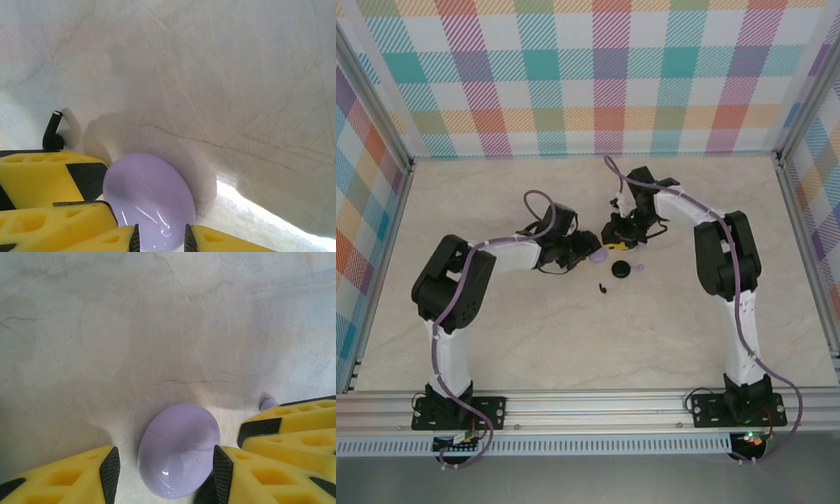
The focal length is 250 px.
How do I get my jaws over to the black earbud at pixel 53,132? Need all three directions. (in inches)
2.7 inches left / 0.3 inches up / 3.2 inches forward
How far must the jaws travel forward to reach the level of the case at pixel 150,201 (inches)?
about 0.7 inches
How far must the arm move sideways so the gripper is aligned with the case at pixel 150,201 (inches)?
0.2 inches left
